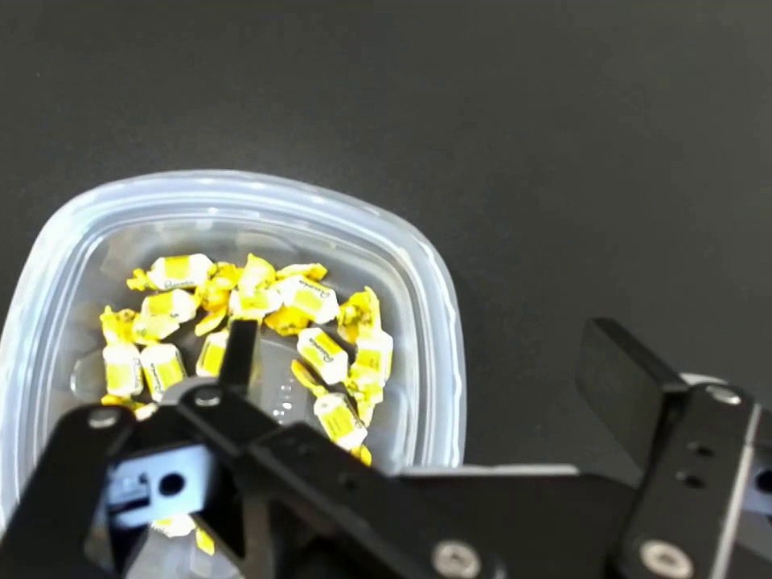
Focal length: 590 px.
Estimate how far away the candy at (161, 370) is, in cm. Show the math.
True span ~ 1.7 cm
Opposite edges: (144, 376), (182, 365)
Span in pixels = sqrt((182 - 144)**2 + (376 - 365)**2) = 40 px
Distance from the camera = focal length * true span / span in pixels = 590 * 1.7 / 40 = 25.1 cm
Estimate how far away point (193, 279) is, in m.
0.258
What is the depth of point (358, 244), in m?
0.221
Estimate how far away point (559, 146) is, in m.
0.251
